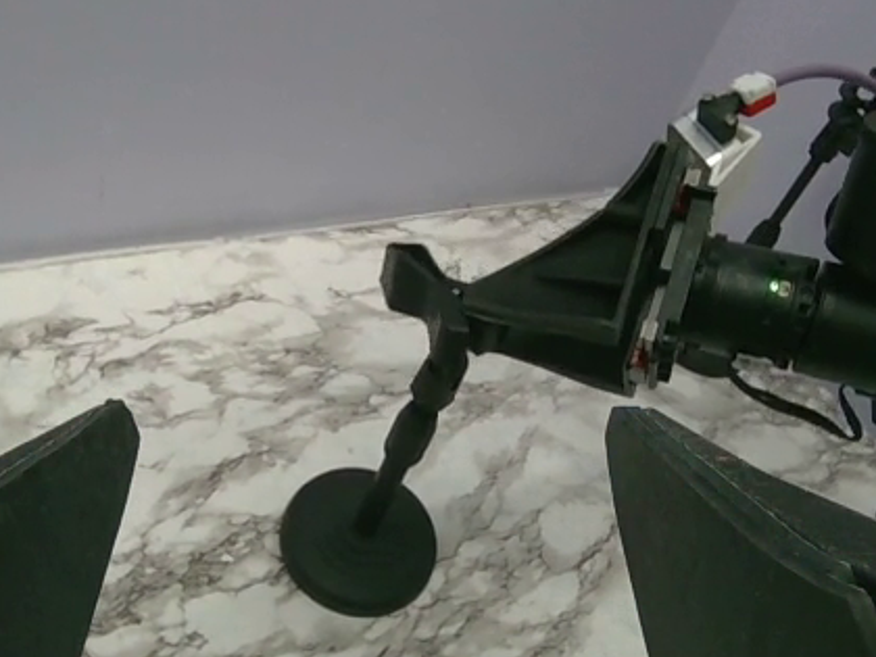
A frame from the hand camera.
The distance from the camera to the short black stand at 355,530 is 552 millimeters.
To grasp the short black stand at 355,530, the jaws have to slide left.
